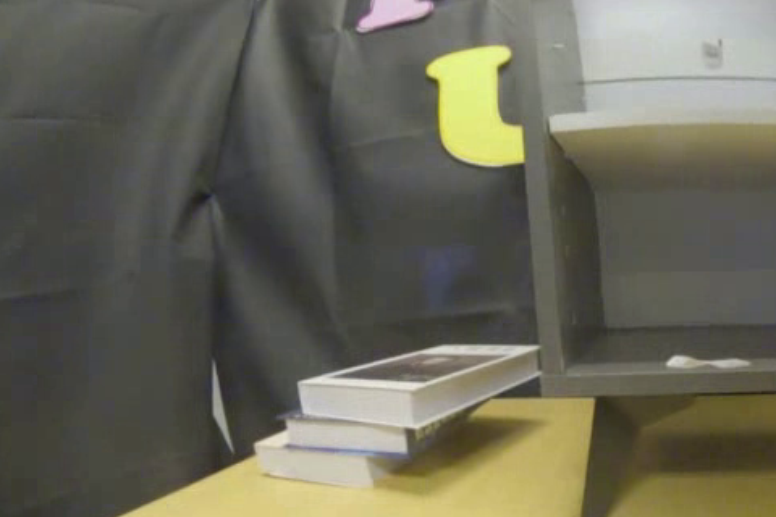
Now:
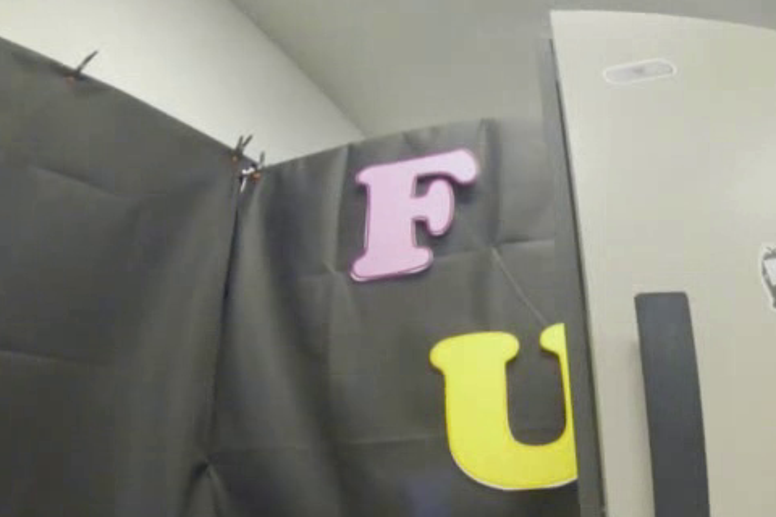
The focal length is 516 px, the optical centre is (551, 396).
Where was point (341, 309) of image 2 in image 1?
[346, 54]
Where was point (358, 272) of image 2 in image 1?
[363, 26]
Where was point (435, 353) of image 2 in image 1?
[432, 67]
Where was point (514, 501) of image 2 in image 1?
[501, 178]
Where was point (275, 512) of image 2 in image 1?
[270, 229]
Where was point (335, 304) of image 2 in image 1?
[340, 51]
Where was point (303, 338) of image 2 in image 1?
[308, 78]
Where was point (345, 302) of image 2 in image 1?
[349, 49]
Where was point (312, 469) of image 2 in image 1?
[308, 182]
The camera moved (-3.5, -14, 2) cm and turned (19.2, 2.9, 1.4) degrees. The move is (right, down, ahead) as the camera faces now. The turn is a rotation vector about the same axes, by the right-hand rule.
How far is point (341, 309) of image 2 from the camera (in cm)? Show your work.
In image 1: (346, 54)
Lens distortion: too large to triangulate
Estimated depth ≈ 41.9 cm
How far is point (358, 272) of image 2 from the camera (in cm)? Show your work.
In image 1: (363, 26)
Lens distortion: too large to triangulate
Estimated depth ≈ 42.3 cm
